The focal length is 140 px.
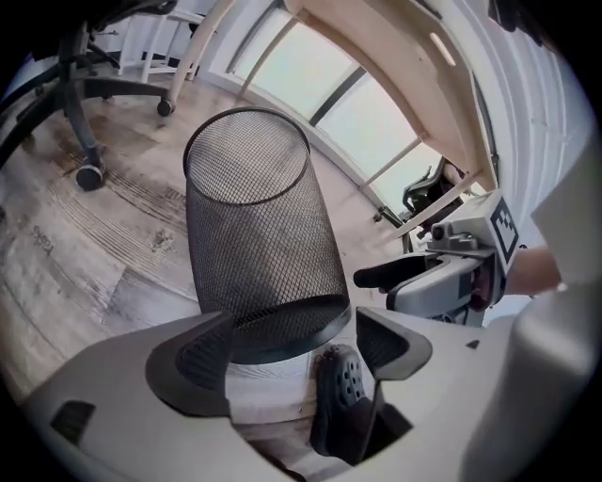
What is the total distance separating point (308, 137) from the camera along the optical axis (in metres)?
0.959

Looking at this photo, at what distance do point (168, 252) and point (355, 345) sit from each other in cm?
53.5

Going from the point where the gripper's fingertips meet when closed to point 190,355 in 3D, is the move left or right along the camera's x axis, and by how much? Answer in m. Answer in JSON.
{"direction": "left", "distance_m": 0.067}

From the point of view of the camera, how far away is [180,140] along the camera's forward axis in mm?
305

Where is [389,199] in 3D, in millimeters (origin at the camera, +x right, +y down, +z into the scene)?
(1159, -539, 1569)

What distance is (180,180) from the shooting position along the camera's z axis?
0.268 meters

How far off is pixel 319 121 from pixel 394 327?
1552 mm

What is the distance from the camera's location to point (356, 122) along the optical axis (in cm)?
103.7

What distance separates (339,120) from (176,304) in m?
1.612

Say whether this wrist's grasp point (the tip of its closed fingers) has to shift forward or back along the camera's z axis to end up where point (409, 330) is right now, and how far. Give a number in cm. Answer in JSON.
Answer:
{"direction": "back", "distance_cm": 5.1}

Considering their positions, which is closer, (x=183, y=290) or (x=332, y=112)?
(x=183, y=290)

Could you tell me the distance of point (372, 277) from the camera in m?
0.166

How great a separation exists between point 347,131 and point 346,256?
1276mm

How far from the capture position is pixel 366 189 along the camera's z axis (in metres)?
1.220

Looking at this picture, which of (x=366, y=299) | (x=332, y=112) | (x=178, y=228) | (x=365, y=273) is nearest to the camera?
(x=365, y=273)

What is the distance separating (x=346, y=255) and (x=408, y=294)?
493mm

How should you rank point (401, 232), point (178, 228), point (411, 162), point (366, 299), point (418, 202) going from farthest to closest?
1. point (411, 162)
2. point (418, 202)
3. point (401, 232)
4. point (366, 299)
5. point (178, 228)

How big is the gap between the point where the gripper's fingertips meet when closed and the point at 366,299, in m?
0.506

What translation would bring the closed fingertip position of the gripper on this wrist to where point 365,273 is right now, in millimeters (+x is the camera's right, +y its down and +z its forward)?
(78, -13, 59)

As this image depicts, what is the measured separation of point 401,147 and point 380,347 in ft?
5.737

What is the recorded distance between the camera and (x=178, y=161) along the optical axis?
281mm

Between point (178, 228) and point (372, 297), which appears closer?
point (178, 228)

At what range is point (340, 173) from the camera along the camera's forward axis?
1071 millimetres

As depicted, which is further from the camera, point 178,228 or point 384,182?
point 384,182

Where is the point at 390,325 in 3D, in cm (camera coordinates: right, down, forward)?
(5.7, 5.2, 7.1)

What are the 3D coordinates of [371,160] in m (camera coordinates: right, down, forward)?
(0.768, -0.855, 1.277)

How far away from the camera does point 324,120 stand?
1.071 meters
